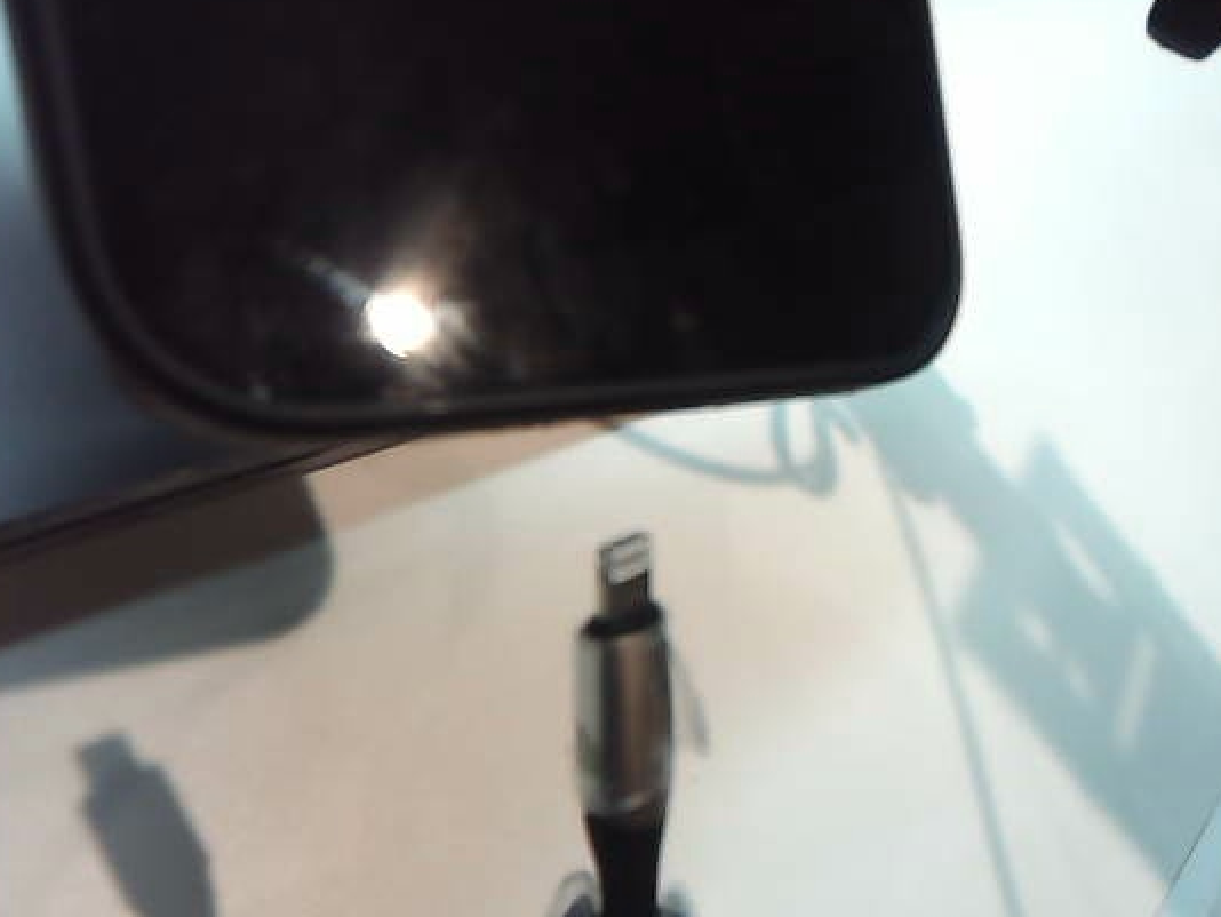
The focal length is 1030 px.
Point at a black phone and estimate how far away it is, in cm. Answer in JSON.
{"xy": [366, 200], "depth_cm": 7.5}
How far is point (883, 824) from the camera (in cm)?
23.8
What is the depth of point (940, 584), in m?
0.287
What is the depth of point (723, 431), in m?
0.255
